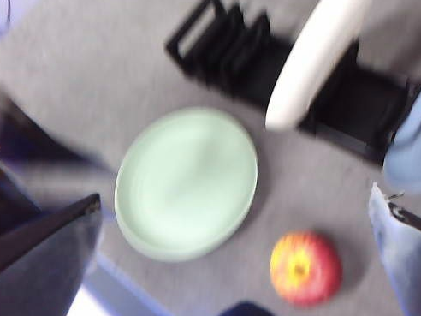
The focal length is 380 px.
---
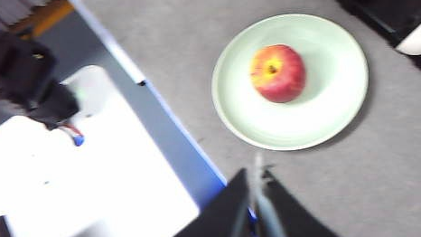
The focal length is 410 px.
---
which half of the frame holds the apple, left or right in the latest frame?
right

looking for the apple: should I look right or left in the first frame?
right

